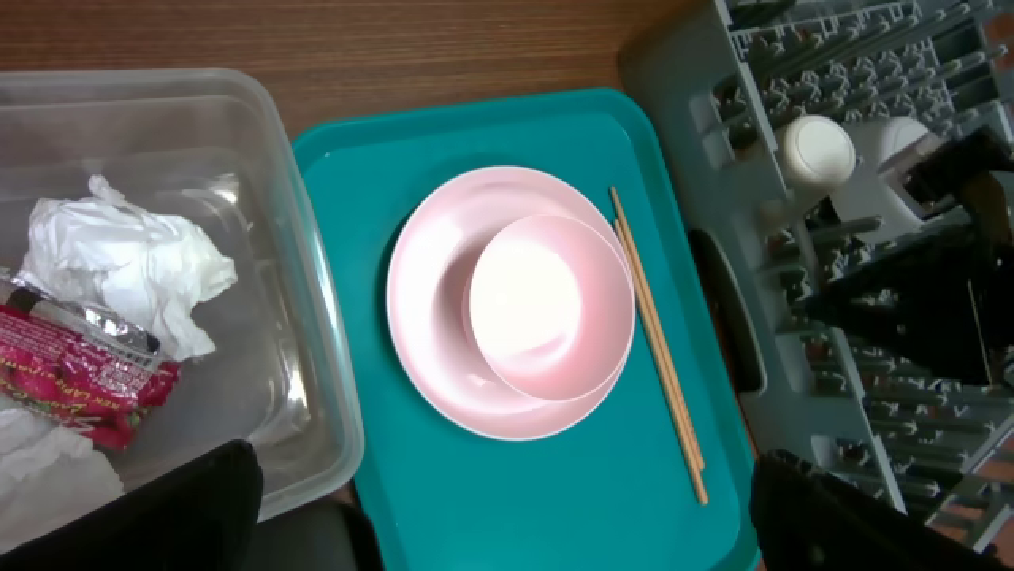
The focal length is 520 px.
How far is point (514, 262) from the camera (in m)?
0.365
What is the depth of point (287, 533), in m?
0.290
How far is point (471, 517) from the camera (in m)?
0.337
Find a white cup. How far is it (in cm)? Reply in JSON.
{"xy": [818, 151], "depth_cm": 36.1}
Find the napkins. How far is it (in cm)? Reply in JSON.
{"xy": [129, 272], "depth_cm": 24.9}
